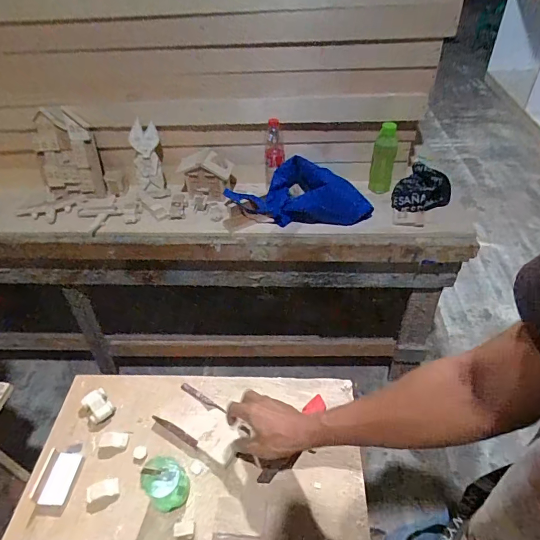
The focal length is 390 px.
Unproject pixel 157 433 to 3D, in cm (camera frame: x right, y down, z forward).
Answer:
(-19.1, 27.9, 67.1)

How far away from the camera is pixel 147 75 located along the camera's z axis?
1.086m

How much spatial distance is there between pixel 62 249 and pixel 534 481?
3.914 ft

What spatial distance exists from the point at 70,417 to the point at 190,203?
0.663 meters

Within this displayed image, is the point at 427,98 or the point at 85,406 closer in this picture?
the point at 85,406

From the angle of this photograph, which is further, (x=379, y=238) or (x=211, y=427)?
(x=379, y=238)

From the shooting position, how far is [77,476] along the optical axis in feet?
2.050

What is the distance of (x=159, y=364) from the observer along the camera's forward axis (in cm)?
161.1

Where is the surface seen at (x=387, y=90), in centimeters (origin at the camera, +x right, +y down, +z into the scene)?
(32.0, -48.9, 107.2)

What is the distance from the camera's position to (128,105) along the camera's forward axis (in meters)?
1.164

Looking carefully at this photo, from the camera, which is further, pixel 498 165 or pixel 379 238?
pixel 498 165

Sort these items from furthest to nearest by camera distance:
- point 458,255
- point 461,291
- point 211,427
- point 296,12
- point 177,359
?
point 461,291 > point 177,359 > point 458,255 > point 296,12 > point 211,427

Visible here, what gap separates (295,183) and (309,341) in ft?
2.027

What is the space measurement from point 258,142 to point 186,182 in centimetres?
25.0

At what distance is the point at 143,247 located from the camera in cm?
111.5

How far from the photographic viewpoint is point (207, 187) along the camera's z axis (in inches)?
45.51

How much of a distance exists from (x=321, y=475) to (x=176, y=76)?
40.95 inches

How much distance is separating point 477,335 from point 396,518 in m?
0.840

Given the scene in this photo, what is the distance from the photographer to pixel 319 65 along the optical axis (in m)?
1.015

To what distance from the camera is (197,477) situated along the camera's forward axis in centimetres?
61.6

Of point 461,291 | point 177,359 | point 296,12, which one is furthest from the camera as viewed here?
point 461,291

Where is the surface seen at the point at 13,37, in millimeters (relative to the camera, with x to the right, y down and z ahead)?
(-696, -631, 1069)

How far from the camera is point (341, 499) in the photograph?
58.6 centimetres
